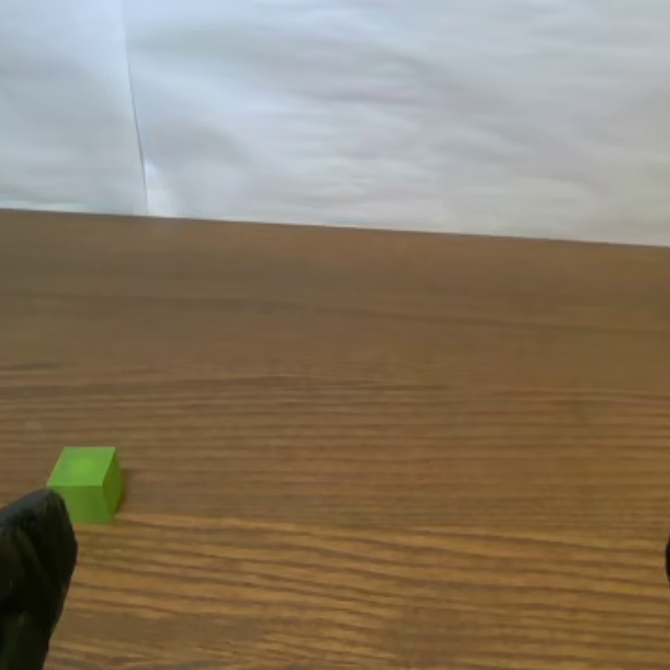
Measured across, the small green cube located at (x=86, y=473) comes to 0.03 m.
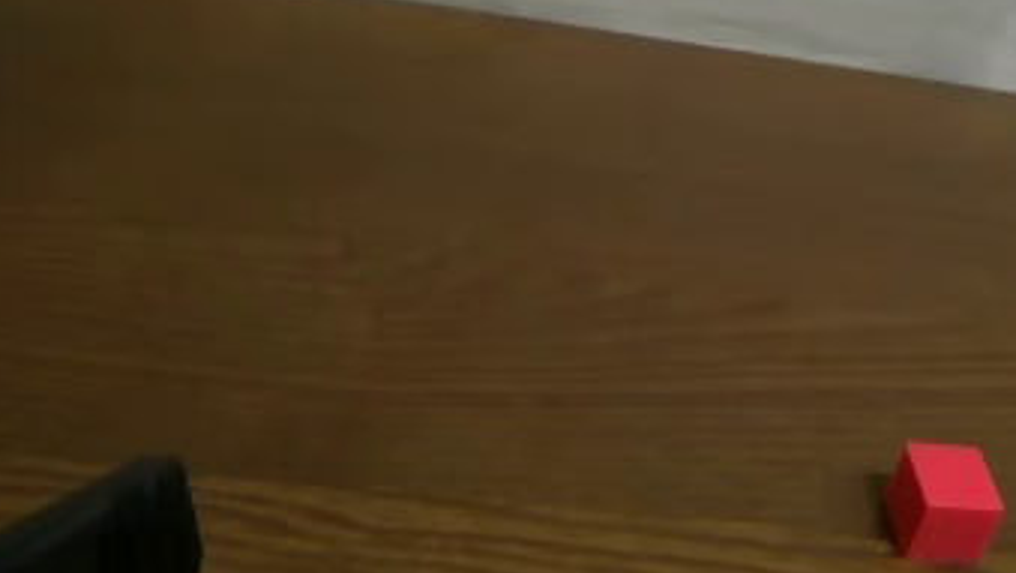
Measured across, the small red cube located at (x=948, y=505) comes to 0.04 m.
